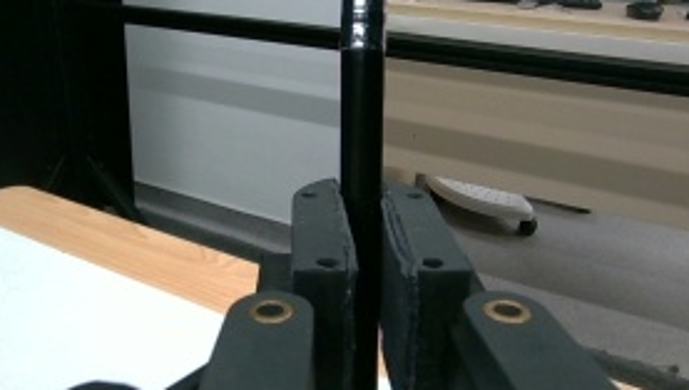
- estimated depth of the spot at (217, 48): 1.52 m
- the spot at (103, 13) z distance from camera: 1.28 m
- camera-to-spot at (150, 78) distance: 1.68 m
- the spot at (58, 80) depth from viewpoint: 1.35 m
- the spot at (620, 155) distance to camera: 1.19 m
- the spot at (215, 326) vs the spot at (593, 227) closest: the spot at (215, 326)
